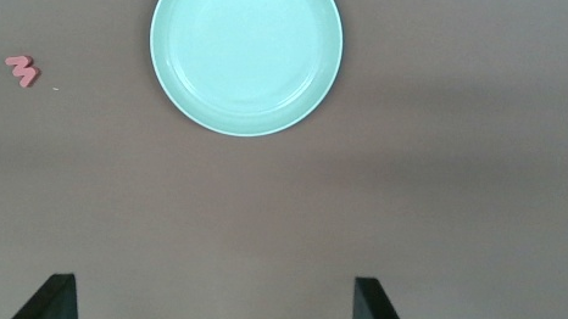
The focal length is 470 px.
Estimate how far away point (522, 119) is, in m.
0.53
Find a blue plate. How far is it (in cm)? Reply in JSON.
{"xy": [245, 32], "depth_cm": 50.3}
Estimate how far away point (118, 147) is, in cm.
54.7
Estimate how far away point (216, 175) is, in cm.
55.6
